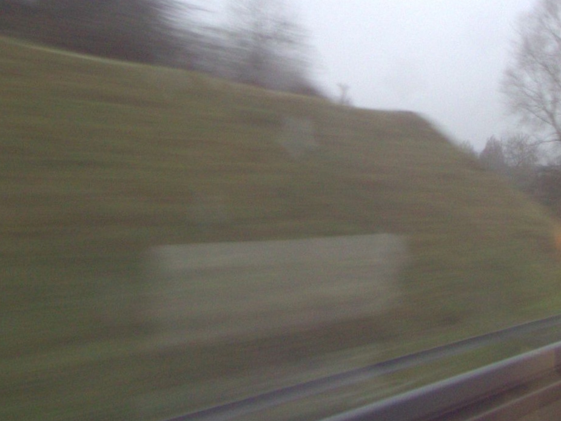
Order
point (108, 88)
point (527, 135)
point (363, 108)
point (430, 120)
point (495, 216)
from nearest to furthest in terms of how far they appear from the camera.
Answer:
point (108, 88) < point (495, 216) < point (363, 108) < point (430, 120) < point (527, 135)

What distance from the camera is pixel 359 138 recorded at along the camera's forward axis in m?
10.7

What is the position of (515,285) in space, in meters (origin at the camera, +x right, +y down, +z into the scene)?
(3.66, 1.13, 9.21)

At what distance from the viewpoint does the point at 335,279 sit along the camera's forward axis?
7.09 metres

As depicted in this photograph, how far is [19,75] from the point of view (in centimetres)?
745

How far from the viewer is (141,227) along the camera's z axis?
6.33 metres

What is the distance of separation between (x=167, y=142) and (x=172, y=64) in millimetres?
4118

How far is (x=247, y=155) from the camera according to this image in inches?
328

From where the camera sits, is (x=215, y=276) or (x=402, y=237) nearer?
(x=215, y=276)

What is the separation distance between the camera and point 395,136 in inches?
464

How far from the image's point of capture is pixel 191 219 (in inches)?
263

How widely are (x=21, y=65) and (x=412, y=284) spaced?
5590mm

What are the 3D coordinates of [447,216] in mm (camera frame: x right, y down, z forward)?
(2832, 103, 10022)

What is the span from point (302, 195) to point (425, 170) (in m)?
3.84

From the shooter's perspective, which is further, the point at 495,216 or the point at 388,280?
the point at 495,216

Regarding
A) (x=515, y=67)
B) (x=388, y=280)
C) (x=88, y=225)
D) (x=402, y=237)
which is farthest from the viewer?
(x=515, y=67)

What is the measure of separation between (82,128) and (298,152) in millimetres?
3206

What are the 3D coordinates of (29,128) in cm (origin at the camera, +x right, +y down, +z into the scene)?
(-273, -87, 674)

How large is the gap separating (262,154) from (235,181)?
0.93 metres

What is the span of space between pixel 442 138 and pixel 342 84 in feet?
179

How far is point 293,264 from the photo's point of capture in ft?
22.9

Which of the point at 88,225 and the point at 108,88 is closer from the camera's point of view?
the point at 88,225

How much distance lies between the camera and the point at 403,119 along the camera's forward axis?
1272 centimetres
